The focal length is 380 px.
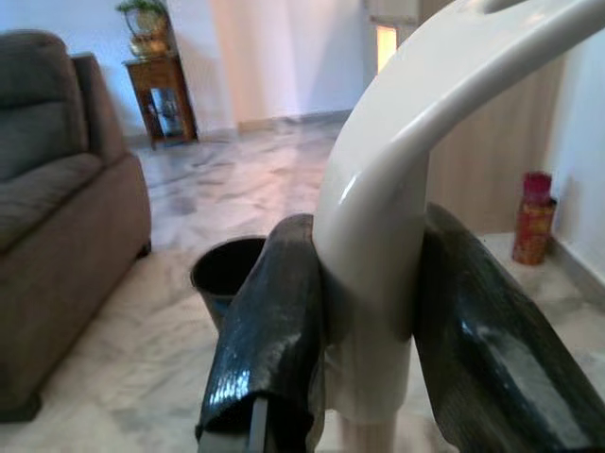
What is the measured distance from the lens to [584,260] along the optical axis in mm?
1141

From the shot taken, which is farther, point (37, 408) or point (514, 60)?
point (37, 408)

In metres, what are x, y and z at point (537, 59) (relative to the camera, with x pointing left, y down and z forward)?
(-0.051, -0.035, 0.084)

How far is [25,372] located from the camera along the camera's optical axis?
37.36 inches

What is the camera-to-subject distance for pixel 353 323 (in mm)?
76

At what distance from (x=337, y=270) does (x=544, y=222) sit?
1.379 meters

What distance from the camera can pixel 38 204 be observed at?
99.6 cm

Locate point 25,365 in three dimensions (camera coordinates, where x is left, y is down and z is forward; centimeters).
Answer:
(68.3, 36.0, 94.6)

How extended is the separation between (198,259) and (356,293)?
1062mm

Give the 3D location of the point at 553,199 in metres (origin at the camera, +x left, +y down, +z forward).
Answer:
(-0.788, -0.064, 1.207)

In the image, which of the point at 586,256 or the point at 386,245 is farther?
the point at 586,256

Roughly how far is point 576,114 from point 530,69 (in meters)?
1.338

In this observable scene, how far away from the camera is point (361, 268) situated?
0.222 ft

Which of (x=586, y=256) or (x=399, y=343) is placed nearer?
(x=399, y=343)

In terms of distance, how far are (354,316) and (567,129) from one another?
1.408 metres

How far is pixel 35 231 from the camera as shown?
0.978m

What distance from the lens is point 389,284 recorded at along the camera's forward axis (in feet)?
0.230

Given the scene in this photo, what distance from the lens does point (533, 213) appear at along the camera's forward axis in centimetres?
121.6

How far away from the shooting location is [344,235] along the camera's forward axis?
0.065 m
